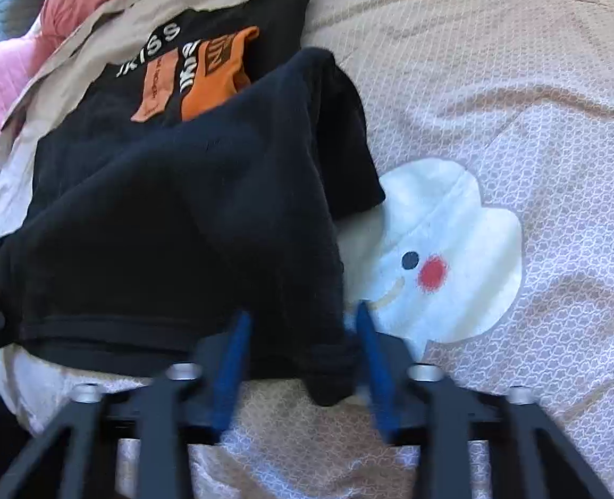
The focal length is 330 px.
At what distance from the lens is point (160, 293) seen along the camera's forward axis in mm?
157

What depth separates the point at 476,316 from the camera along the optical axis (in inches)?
4.29

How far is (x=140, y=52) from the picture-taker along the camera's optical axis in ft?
0.91

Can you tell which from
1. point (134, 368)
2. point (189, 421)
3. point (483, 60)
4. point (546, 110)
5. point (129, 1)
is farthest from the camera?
point (129, 1)

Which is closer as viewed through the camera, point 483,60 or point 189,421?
point 189,421

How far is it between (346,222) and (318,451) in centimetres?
10.3

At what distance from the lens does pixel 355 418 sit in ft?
0.39

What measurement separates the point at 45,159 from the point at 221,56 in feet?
0.87

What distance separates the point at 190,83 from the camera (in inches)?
8.26

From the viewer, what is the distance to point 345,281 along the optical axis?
0.14 meters

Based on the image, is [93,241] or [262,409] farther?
[93,241]

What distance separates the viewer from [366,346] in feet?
0.30

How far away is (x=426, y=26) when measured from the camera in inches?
6.32

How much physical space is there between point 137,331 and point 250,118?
133 mm

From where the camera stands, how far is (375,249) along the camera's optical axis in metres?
0.14

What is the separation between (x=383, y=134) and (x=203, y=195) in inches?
3.61

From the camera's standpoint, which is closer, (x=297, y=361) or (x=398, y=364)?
(x=398, y=364)

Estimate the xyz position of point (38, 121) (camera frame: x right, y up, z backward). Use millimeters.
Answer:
(-495, 229, -417)

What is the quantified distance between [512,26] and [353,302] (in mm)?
190

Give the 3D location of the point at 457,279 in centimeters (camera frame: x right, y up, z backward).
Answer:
(5.7, -1.2, -11.6)

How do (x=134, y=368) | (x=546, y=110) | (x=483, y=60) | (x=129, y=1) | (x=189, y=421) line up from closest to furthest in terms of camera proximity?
(x=189, y=421) < (x=546, y=110) < (x=483, y=60) < (x=134, y=368) < (x=129, y=1)

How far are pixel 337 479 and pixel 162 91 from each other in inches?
11.38

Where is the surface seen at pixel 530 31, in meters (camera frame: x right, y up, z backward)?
(0.138, 0.129, -0.131)
